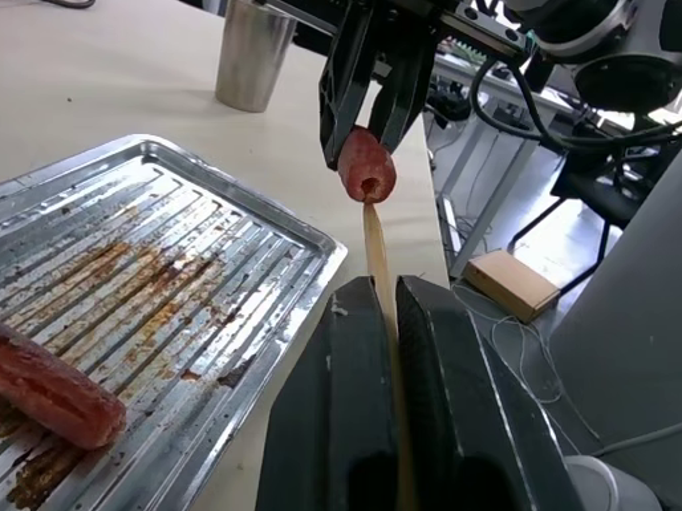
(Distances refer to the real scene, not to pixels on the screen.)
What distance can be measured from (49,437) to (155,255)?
10.3cm

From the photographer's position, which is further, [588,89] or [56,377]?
[588,89]

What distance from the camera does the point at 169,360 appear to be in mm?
200

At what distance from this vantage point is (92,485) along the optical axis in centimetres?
15.2

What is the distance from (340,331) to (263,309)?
6.94 inches

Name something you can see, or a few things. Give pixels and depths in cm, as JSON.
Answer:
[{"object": "sausage", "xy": [365, 165], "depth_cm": 16.9}, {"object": "skewer", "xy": [376, 254], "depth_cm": 12.4}]

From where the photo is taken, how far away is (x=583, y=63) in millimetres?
318

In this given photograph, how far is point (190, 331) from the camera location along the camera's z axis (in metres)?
0.217

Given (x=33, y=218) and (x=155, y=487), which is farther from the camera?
(x=33, y=218)

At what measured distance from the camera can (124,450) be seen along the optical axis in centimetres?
16.3

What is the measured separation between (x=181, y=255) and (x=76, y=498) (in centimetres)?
12.8

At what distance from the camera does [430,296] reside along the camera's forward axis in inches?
3.19

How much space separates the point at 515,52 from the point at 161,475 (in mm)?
205

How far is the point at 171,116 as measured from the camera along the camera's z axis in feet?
1.323

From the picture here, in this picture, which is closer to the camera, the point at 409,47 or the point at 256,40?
the point at 409,47

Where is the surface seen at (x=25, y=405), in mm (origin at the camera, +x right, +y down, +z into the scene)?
(-97, 46, 159)

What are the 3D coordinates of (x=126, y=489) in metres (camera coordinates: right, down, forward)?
(-0.064, 0.070, 0.153)

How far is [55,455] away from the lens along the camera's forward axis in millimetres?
156
